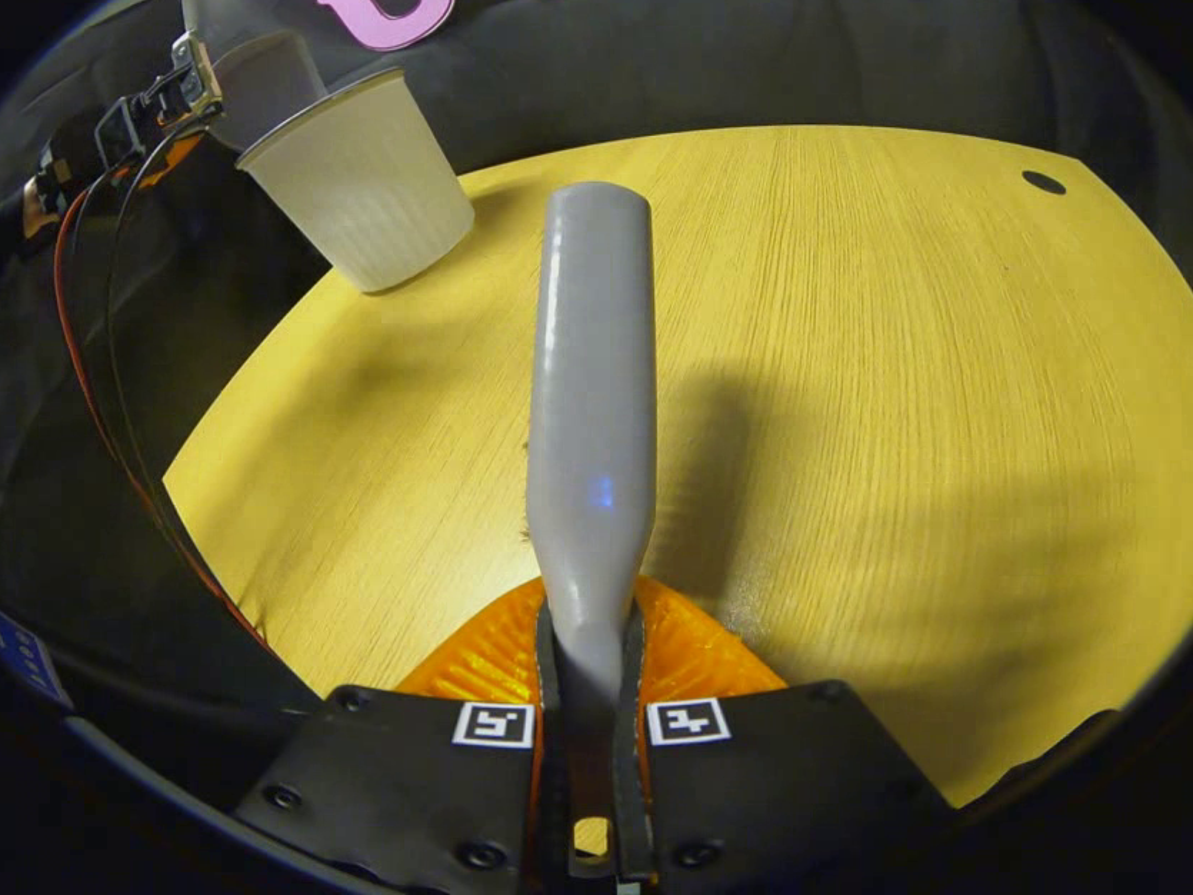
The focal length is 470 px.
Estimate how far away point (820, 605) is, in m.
0.134
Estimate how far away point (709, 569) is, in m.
0.158
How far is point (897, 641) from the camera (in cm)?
11.4
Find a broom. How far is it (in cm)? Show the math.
Location: (590, 409)
Edges: (529, 443), (654, 448)
Size in pixels = sqrt((654 - 529)^2 + (448 - 443)^2) = 125 px
True size: about 2.9 cm
Depth = focal length * true size / size in pixels = 470 * 2.9 / 125 = 10.9 cm
